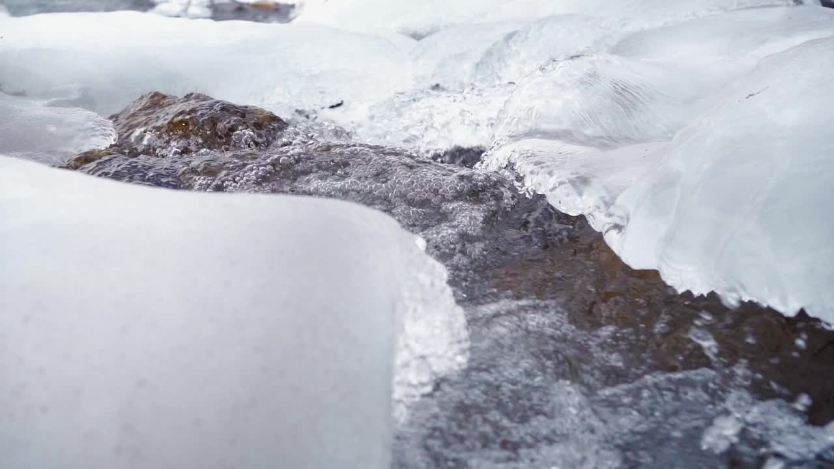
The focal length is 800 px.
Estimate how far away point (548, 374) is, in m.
0.92
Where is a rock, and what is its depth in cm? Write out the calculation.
Position in the image: (192, 124)
Edges: (113, 122), (285, 126)
Span in pixels = √((285 − 113)² + (126 − 122)²) = 172 px
Physical span ≈ 32.0 cm
Distance from the camera = focal length × physical span ÷ span in pixels = 800 × 32.0 ÷ 172 = 148.8 cm
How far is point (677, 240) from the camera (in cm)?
101.7
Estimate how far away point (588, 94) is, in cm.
138.6
